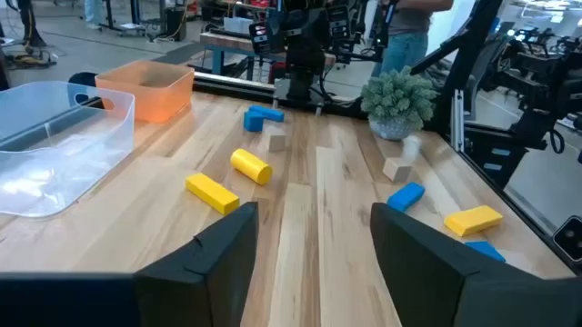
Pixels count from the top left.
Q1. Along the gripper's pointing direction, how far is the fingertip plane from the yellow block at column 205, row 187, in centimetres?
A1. 23.8 cm.

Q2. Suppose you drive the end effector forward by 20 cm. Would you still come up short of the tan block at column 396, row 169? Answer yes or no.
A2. Yes.

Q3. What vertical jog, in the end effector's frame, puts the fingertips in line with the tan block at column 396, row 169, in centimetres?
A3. Down 11.2 cm.

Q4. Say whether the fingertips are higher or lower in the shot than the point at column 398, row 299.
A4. Higher.

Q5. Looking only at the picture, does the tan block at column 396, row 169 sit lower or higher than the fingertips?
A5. Higher.

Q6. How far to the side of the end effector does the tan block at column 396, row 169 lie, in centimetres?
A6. Right 15.7 cm.

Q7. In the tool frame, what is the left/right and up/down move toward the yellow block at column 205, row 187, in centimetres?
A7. Left 12.0 cm / down 9.4 cm.

